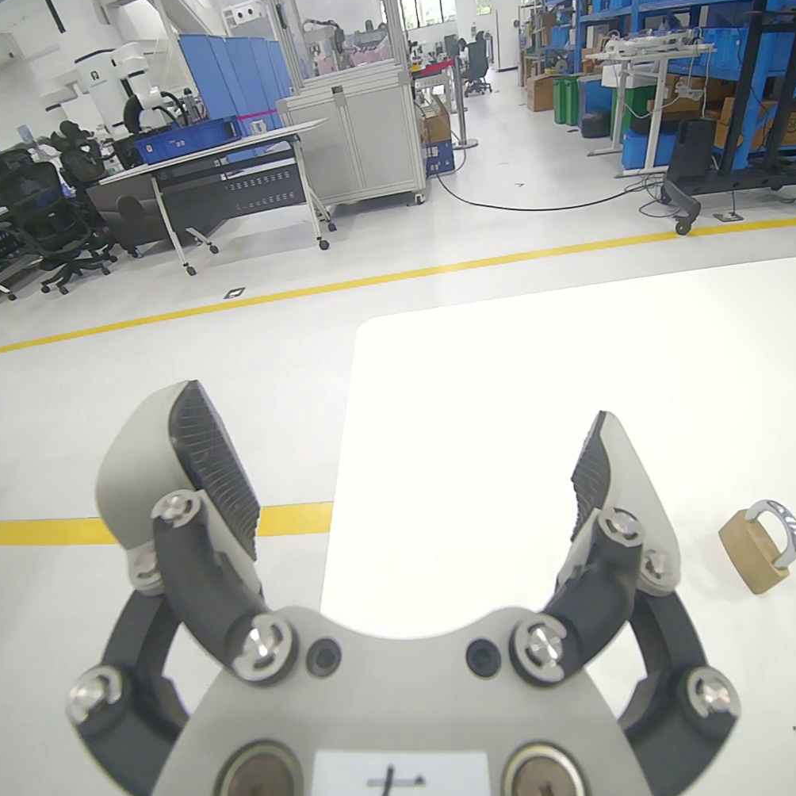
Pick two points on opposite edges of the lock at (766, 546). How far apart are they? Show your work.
Real size ≈ 4.4 cm
Edges: (742, 510), (787, 576)
Size in the image = √((787 - 742)² + (576 - 510)²) = 80 px
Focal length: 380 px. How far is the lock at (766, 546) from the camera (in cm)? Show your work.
Depth = focal length × real size / size in the image = 380 × 4.4 / 80 = 20.9 cm
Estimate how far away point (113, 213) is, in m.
3.07
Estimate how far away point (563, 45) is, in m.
4.67
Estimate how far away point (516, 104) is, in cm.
543.8
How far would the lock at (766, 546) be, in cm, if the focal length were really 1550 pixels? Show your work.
Depth = focal length × real size / size in the image = 1550 × 4.4 / 80 = 85.3 cm
